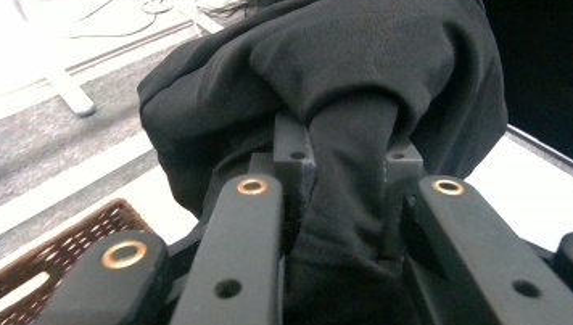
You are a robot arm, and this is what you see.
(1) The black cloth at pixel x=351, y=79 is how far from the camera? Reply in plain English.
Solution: Depth: 9.1 cm.
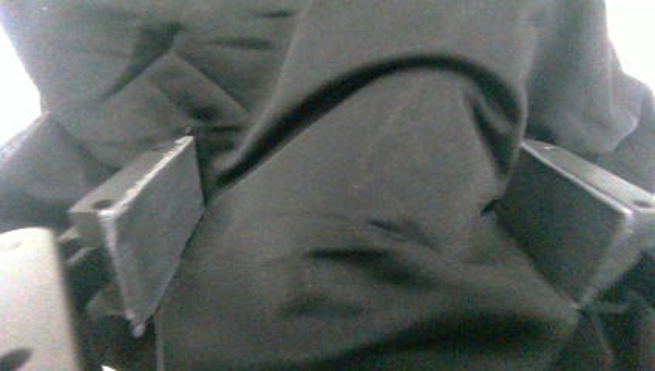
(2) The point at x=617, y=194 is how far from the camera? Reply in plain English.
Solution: Depth: 6.7 cm.
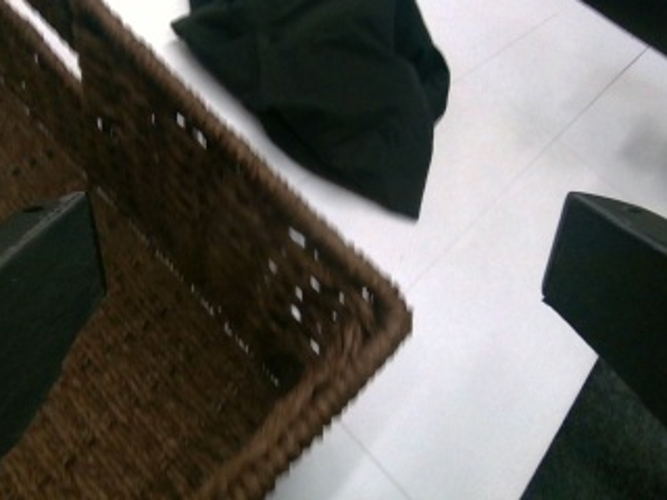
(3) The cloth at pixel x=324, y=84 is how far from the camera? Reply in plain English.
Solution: Depth: 26.6 cm.
